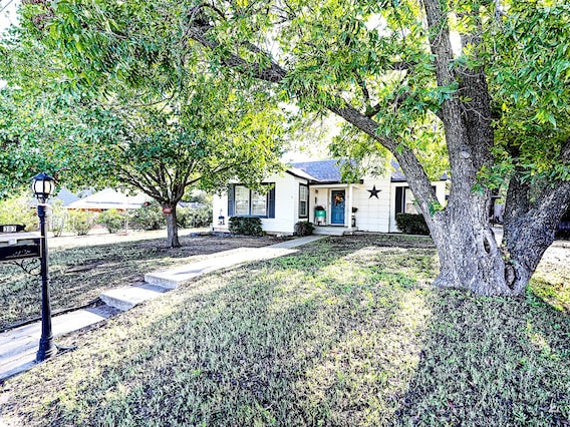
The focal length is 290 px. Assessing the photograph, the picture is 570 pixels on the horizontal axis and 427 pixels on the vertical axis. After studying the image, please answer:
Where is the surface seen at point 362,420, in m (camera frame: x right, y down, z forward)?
(0.57, 1.51, 2.13)

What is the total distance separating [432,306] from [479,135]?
268 cm

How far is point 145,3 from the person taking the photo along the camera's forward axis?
12.7 ft

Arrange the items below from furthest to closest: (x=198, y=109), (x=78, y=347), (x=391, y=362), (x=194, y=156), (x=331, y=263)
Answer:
1. (x=194, y=156)
2. (x=331, y=263)
3. (x=198, y=109)
4. (x=78, y=347)
5. (x=391, y=362)

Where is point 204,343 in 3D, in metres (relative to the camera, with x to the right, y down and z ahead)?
(-0.90, 1.44, 3.26)

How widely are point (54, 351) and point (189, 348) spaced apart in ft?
5.33

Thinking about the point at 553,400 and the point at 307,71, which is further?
the point at 307,71

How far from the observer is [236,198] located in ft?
49.0

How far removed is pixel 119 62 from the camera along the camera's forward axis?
3.62 m

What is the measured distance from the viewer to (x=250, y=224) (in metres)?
14.2

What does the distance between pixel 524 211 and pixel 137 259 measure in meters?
8.95

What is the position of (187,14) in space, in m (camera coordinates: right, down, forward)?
(-1.35, -2.74, 4.04)

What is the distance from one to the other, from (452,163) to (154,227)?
55.4 feet

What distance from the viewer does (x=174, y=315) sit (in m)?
4.07

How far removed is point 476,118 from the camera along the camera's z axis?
4506 millimetres

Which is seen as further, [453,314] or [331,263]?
[331,263]

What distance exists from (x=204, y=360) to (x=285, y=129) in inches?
242

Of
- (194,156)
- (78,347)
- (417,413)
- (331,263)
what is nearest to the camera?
(417,413)

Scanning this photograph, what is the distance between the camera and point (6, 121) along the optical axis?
641cm

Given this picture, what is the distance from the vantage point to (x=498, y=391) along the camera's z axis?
238cm

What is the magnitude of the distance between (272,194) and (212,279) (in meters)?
8.61

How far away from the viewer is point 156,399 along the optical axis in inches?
96.9

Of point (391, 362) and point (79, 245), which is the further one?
point (79, 245)
